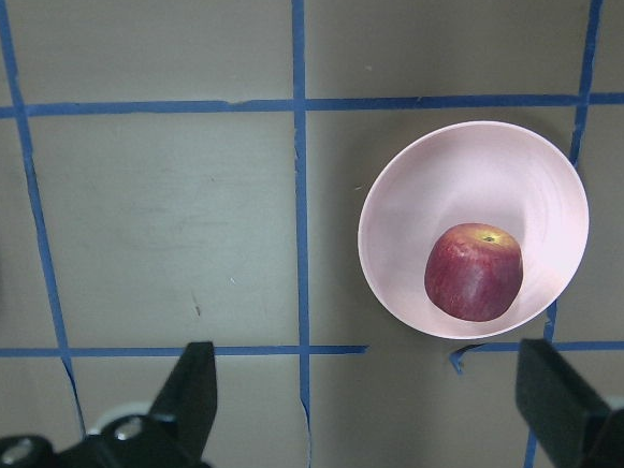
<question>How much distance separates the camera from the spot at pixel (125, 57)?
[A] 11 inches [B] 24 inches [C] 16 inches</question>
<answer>[C] 16 inches</answer>
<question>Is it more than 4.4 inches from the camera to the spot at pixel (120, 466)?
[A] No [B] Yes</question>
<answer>[A] No</answer>
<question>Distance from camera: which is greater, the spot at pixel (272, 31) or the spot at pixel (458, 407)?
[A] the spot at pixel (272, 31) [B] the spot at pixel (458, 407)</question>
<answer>[B] the spot at pixel (458, 407)</answer>
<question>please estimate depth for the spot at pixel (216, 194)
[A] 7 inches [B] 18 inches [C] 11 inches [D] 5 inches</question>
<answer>[B] 18 inches</answer>
